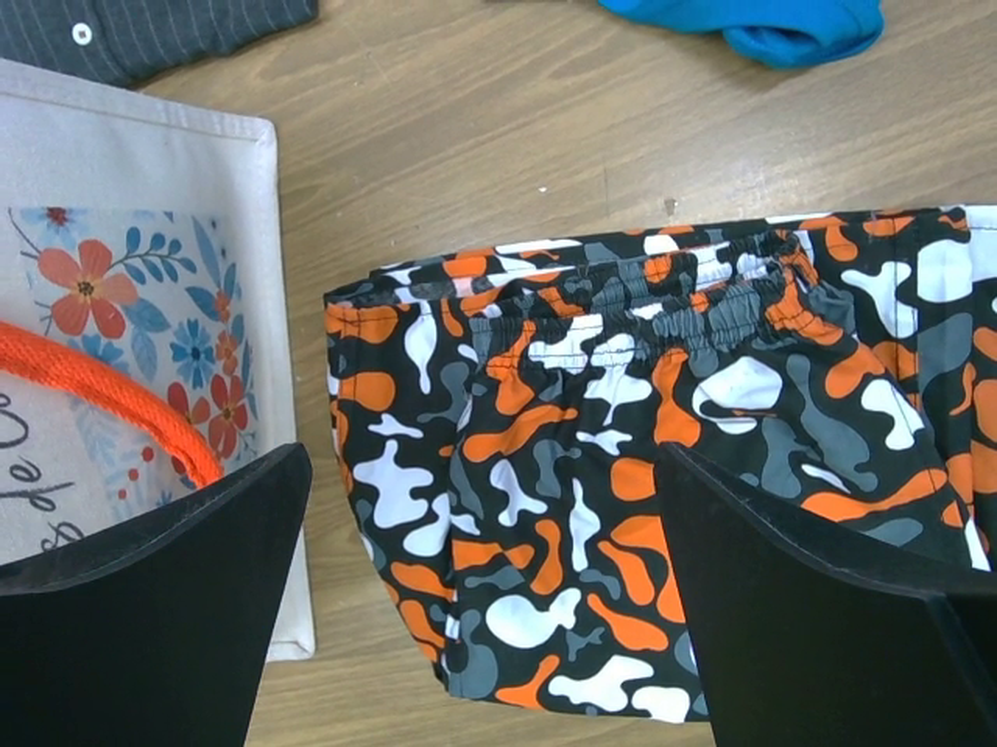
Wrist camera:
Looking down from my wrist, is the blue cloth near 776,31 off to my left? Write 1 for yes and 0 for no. 0
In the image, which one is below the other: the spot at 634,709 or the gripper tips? The spot at 634,709.
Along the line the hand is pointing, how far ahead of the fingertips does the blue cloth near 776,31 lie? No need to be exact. 20 cm.
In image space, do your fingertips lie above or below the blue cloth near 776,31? Below.
